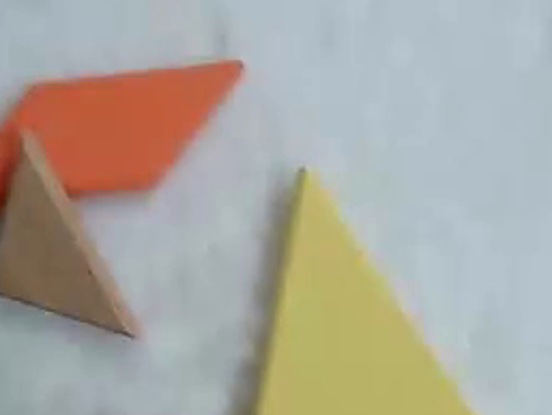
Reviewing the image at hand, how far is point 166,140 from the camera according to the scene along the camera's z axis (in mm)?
222

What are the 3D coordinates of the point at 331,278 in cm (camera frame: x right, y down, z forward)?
(1.2, 1.6, 21.4)

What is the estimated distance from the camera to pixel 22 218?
21.1 cm

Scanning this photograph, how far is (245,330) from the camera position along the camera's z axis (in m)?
0.217

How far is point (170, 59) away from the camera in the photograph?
22.7cm

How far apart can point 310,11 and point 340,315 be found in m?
0.074

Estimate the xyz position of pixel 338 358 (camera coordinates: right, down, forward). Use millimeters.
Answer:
(14, 32, 210)

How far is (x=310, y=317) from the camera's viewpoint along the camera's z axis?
0.211 m

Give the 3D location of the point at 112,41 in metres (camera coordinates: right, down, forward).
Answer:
(-0.037, -0.038, 0.225)

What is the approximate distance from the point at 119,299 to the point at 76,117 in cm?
4.2

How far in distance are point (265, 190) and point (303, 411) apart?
0.052 metres

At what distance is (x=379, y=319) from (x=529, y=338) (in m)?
0.041

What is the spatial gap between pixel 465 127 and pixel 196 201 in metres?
0.067

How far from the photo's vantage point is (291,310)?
21.0 centimetres

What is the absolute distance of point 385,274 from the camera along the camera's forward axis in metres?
0.227

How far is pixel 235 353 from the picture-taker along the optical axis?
216 mm

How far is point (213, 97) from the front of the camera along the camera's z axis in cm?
22.7
